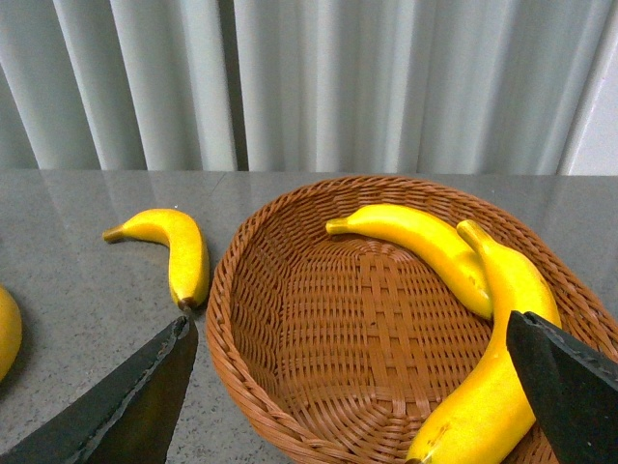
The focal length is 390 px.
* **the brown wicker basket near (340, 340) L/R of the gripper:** right
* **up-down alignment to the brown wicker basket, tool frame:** down 14.7 centimeters
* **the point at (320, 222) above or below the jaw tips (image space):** above
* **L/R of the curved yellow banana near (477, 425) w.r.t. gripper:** right
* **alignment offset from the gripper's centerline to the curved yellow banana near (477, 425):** right 7.5 centimeters / down 10.5 centimeters
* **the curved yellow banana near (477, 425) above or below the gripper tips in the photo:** below
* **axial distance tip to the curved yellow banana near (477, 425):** 4.1 centimeters
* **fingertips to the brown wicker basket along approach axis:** 13.9 centimeters
